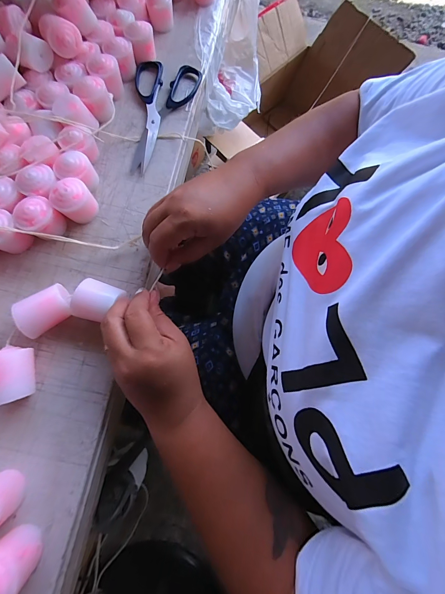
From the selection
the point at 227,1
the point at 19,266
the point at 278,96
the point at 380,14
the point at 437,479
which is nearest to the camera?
the point at 437,479

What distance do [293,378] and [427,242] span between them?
124 millimetres

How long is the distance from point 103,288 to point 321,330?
207 millimetres

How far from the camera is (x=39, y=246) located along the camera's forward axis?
0.32 m

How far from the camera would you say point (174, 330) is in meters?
0.29

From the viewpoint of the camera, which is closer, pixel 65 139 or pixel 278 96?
pixel 65 139

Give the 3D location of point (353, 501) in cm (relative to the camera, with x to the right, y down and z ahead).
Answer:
(7.0, 10.3, 18.1)

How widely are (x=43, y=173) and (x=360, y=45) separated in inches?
34.27

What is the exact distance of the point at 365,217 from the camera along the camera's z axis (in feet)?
0.59

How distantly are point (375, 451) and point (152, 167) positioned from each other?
13.40 inches

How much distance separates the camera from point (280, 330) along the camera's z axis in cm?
25.1

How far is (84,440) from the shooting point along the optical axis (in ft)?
0.98

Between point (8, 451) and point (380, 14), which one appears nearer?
point (8, 451)

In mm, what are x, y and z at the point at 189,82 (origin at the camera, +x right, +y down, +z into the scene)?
(-48, -315, 368)

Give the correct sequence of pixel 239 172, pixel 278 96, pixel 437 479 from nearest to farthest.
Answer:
1. pixel 437 479
2. pixel 239 172
3. pixel 278 96

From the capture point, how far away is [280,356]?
24.5 cm

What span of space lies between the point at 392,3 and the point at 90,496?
2.44m

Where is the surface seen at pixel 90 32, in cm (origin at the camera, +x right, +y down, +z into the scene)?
(-17.1, -34.5, 31.5)

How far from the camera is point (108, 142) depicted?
1.117 ft

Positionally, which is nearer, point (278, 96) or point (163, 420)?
point (163, 420)

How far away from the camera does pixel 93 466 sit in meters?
0.30

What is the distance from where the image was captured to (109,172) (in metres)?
0.34

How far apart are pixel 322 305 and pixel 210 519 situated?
0.661ft
